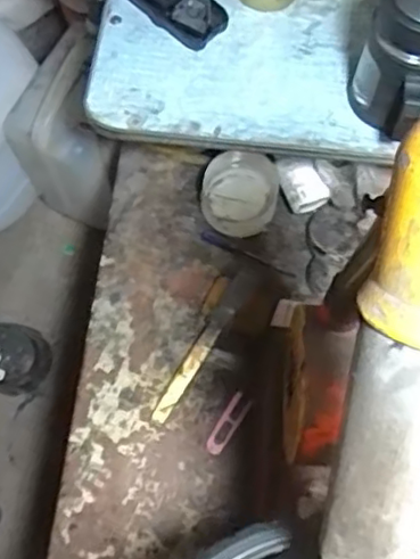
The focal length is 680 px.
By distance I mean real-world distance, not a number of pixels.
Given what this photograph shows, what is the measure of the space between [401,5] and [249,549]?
1.315ft

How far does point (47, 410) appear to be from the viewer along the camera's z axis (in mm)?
1131

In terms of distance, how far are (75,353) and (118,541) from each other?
1.530 ft

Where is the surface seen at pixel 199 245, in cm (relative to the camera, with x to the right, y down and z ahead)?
(-1.2, -4.2, 80.8)

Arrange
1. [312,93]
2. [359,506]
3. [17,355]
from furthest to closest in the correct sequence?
1. [17,355]
2. [312,93]
3. [359,506]

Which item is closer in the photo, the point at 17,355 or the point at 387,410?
the point at 387,410

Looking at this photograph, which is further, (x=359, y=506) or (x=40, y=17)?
(x=40, y=17)

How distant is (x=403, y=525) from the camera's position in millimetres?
319

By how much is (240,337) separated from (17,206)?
0.55 m

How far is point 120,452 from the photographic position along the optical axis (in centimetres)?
74.0

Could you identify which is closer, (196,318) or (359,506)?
(359,506)

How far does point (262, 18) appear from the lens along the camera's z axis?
67.7 centimetres

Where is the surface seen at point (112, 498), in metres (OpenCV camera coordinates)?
(-0.099, 0.221, 0.725)

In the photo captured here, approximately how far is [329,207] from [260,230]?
0.283 ft

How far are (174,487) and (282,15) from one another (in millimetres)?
501

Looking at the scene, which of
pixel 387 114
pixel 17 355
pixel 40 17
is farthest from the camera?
pixel 40 17

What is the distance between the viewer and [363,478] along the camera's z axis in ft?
1.05

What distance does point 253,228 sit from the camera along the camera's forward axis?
79.0cm

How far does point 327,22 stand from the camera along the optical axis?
67.7cm

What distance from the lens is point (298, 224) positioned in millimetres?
815

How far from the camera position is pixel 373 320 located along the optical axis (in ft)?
0.95

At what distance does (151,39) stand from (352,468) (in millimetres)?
490

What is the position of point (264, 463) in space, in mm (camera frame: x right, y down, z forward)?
(57, 188, 721)
